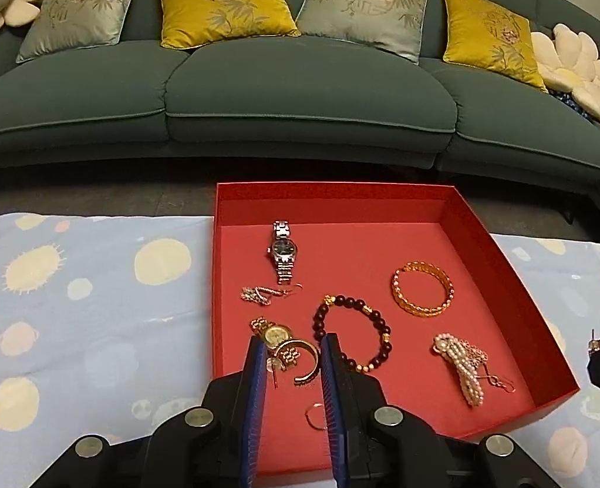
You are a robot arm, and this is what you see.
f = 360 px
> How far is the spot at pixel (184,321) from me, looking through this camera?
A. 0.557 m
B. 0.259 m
B. 0.259 m
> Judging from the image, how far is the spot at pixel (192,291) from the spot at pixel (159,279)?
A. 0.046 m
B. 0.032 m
B. 0.032 m
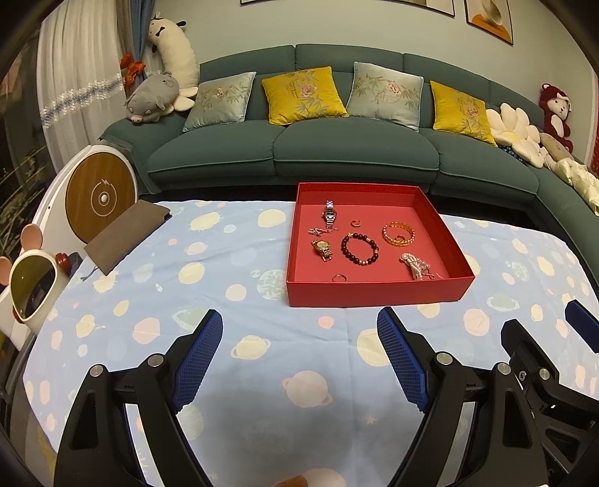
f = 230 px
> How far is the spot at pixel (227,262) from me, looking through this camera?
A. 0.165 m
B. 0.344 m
B. 0.344 m
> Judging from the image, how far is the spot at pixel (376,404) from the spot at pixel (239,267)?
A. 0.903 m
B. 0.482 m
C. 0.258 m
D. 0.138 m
C. 0.258 m
